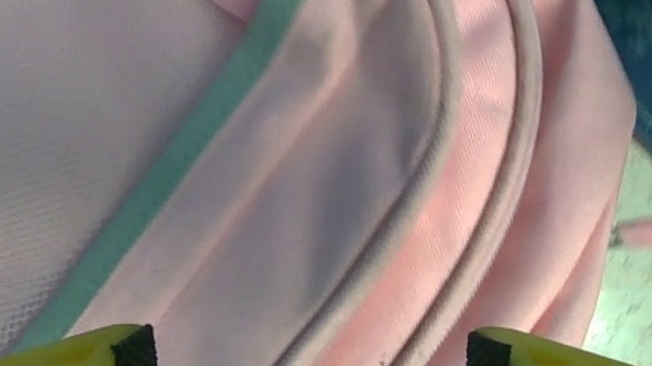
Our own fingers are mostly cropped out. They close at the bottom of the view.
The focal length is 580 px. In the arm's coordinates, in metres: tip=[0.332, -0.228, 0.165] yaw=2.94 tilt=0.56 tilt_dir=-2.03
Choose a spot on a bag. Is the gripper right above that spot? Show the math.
Bag: pixel (238, 69)
Spot straight below the gripper: (274, 290)
Offset right in the image ≈ -0.011 m
Offset up in the image ≈ 0.057 m
Image right, in the arm's axes = (cos(yaw), sin(yaw)) = (cos(2.94), sin(2.94)) = (-0.980, 0.200)
Image up, in the arm's axes = (-sin(yaw), cos(yaw)) = (-0.200, -0.980)
Move = offset right * image right + offset up * image up = -0.011 * (-0.980, 0.200) + 0.057 * (-0.200, -0.980) = (-0.001, -0.058) m
Target = tip + move = (0.332, -0.228) + (-0.001, -0.058) = (0.331, -0.286) m
Length of the move = sqrt((-0.001)^2 + (-0.058)^2) = 0.058 m
Lined up (within 0.02 m)? 0.058 >= 0.02, so no
